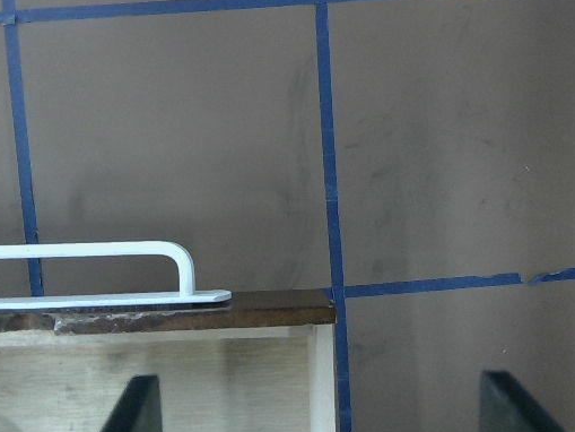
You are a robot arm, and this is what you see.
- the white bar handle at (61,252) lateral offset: 0.187 m to the left
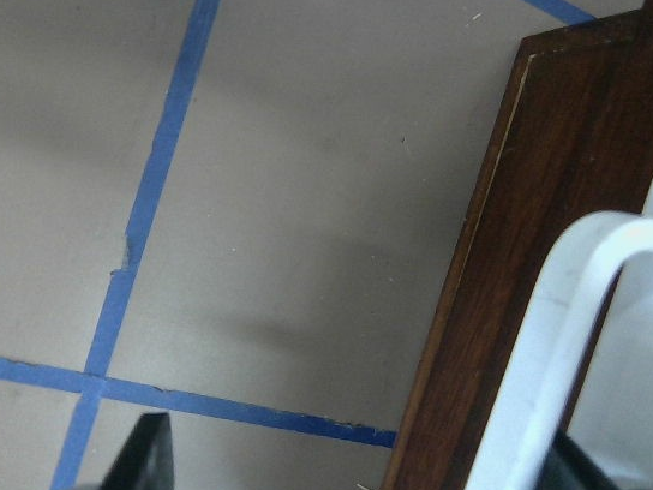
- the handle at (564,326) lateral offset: 0.057 m to the right
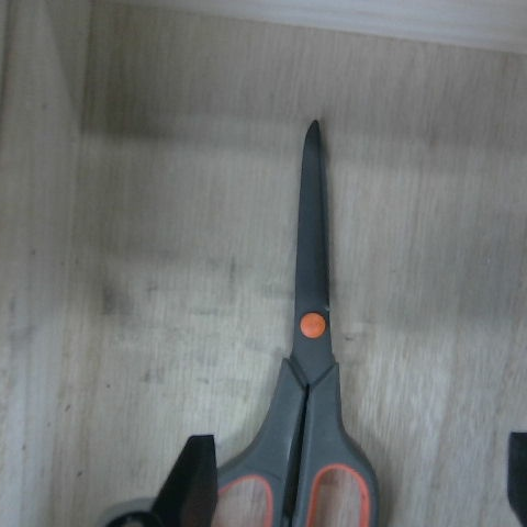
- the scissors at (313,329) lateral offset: 0.015 m to the left
